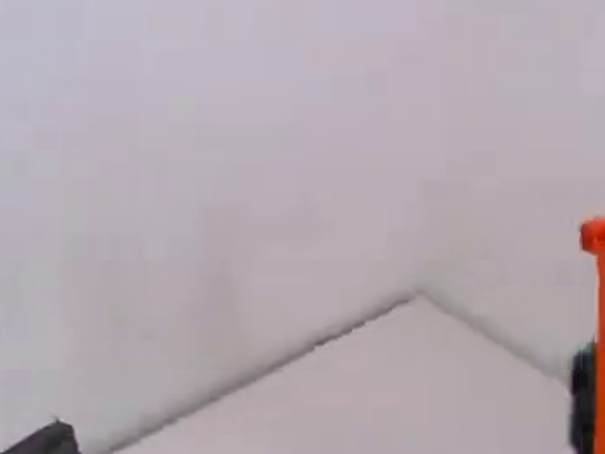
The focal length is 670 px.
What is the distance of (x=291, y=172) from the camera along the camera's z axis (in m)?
0.71

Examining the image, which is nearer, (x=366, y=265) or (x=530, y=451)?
(x=530, y=451)

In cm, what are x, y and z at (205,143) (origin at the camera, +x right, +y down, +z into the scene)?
(-8.5, -7.5, 60.9)

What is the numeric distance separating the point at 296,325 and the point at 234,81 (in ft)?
1.18

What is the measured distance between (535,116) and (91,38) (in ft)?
2.16

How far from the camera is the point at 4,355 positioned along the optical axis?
1.812 ft

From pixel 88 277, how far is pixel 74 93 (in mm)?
160

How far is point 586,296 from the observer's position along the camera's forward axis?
3.076 ft

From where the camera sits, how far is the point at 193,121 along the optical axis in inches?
23.13

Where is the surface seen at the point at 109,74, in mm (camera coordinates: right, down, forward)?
(-142, -113, 511)

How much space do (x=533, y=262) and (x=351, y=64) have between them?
462mm

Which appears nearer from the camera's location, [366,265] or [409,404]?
[409,404]

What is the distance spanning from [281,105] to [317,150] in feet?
0.29

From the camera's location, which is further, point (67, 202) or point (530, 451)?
point (530, 451)

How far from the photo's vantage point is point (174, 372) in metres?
0.71

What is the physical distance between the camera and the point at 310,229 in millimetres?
781

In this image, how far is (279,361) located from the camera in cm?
85.6

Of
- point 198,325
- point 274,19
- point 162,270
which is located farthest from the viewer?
point 198,325

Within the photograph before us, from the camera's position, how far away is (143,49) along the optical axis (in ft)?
1.71

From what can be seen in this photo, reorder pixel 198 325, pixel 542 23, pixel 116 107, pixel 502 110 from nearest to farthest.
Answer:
pixel 116 107 → pixel 198 325 → pixel 542 23 → pixel 502 110

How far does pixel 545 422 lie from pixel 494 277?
0.24 metres

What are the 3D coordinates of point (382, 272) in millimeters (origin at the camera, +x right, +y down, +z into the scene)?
(116, 65, 961)

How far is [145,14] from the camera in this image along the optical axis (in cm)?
51.1
